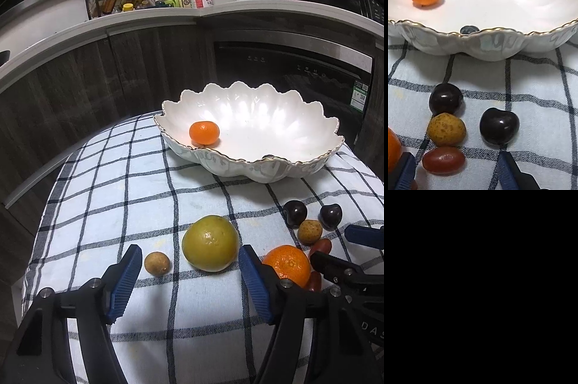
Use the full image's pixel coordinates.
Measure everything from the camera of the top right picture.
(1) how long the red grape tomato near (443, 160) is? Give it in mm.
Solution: 30mm
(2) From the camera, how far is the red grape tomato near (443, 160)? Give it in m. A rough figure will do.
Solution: 0.13m
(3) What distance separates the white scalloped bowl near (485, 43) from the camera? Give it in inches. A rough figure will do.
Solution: 5in
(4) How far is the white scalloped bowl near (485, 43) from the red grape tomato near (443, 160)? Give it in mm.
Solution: 85mm
